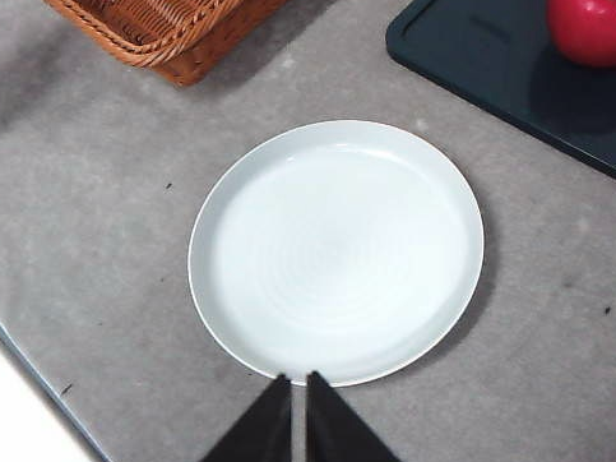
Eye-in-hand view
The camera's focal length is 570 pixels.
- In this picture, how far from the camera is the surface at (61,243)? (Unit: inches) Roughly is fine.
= 17
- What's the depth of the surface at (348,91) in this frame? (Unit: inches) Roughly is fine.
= 17
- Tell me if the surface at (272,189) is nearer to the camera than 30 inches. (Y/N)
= Y
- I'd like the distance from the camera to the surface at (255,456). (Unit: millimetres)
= 85
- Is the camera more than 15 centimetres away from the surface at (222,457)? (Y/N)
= N
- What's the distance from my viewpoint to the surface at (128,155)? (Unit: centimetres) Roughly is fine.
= 45
